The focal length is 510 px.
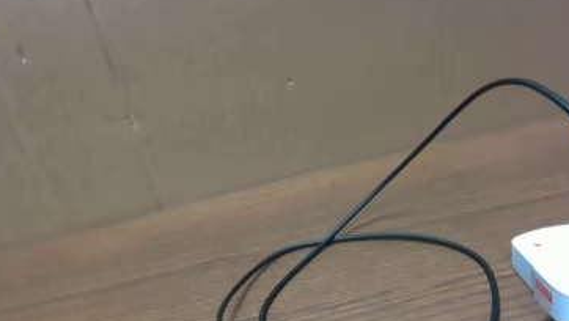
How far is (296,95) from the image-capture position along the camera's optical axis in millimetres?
607

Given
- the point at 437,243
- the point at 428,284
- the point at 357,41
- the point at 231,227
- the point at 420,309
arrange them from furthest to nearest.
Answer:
the point at 357,41 → the point at 231,227 → the point at 437,243 → the point at 428,284 → the point at 420,309

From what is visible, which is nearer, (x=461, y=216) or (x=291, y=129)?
(x=461, y=216)

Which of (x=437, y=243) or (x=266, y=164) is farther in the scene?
(x=266, y=164)

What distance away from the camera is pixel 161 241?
562mm

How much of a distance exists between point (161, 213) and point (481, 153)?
1.243ft

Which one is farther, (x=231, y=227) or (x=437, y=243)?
(x=231, y=227)

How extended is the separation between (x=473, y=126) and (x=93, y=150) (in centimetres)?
45.9

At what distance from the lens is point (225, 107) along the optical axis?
60.8cm

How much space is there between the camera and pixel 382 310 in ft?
1.239

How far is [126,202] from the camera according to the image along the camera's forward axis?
25.34 inches

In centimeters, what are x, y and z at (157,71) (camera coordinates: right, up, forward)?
(-14.8, 10.2, 59.1)

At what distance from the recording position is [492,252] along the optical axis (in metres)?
0.416

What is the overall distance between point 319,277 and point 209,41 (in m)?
0.300

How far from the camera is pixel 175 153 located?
624 millimetres

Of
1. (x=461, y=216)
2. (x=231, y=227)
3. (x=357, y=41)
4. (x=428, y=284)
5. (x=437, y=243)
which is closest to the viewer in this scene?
(x=428, y=284)

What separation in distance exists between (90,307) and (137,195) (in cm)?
20.0

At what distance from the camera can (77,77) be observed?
23.19 inches

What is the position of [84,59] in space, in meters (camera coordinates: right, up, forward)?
(-0.233, 0.118, 0.582)

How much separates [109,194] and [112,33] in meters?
0.200

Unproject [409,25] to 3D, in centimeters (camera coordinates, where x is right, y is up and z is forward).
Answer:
(13.3, 14.5, 58.7)

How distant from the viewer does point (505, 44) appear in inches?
23.59

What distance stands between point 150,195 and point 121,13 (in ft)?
0.727
